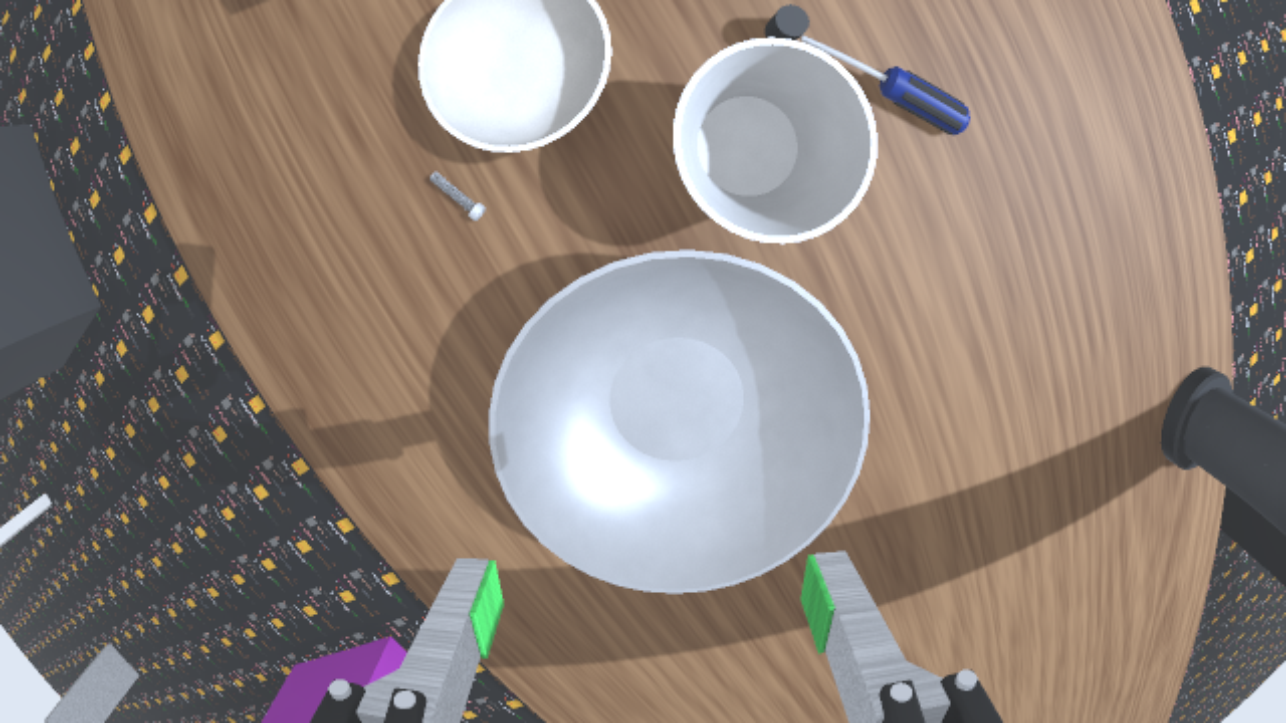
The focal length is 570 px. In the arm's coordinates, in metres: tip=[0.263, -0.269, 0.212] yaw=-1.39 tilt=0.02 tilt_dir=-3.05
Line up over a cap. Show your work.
Cap: at (788, 23)
Going straight down, the gripper lands at: (649, 359)
Error right in the picture ~ 0.070 m
Error up in the picture ~ 0.175 m
Picture right, in the arm's axes = (cos(yaw), sin(yaw)) = (cos(-1.39), sin(-1.39)) = (0.180, -0.984)
Picture up, in the arm's axes = (-sin(yaw), cos(yaw)) = (0.984, 0.180)
Move = error right * picture right + error up * picture up = 0.070 * (0.180, -0.984) + 0.175 * (0.984, 0.180) = (0.185, -0.037) m
Target = tip + move = (0.263, -0.269) + (0.185, -0.037) = (0.448, -0.306) m
Length of the move = sqrt(0.185**2 + (-0.037)**2) = 0.189 m
Lined up to begin with (within 0.02 m)? 0.189 >= 0.02, so no
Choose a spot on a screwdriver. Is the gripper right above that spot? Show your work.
Screwdriver: at (913, 93)
Going straight down, the gripper lands at: (649, 359)
Error right in the picture ~ 0.139 m
Error up in the picture ~ 0.147 m
Picture right, in the arm's axes = (cos(yaw), sin(yaw)) = (cos(-1.39), sin(-1.39)) = (0.180, -0.984)
Picture up, in the arm's axes = (-sin(yaw), cos(yaw)) = (0.984, 0.180)
Move = error right * picture right + error up * picture up = 0.139 * (0.180, -0.984) + 0.147 * (0.984, 0.180) = (0.170, -0.110) m
Target = tip + move = (0.263, -0.269) + (0.170, -0.110) = (0.433, -0.379) m
Length of the move = sqrt(0.170**2 + (-0.110)**2) = 0.202 m
Lined up (within 0.02 m)? 0.202 >= 0.02, so no
